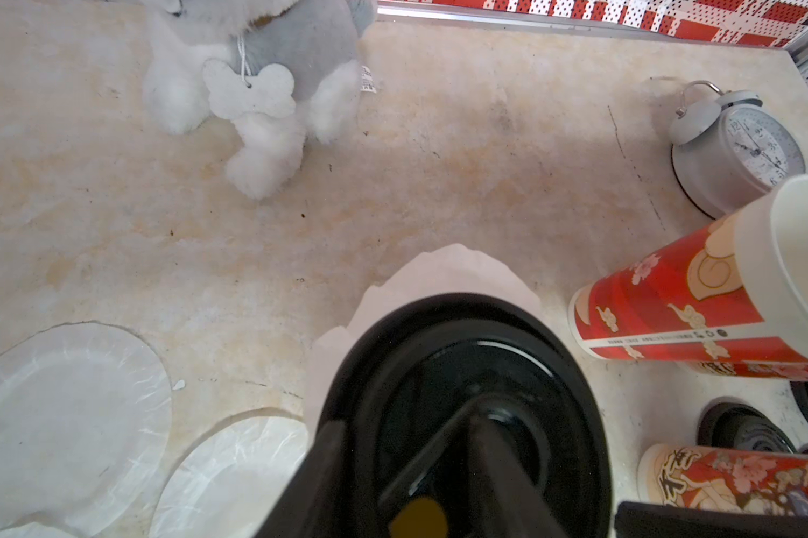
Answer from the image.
<question>Cropping away the half of the image with the red cup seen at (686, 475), which half would be kept, left or right?</question>
<answer>left</answer>
<question>Which direction, left or right as seen in the image, should the husky plush be nudged to get it farther from the white alarm clock?</question>
<answer>left</answer>
<question>A gripper sweeps horizontally across the image from the left edge to the right edge. Which does it pass first, the husky plush or the white alarm clock?</question>
<answer>the husky plush</answer>
<question>To crop the red cup out of the photo while keeping the husky plush, which edge should you trim from: bottom or top?</question>
<answer>bottom</answer>
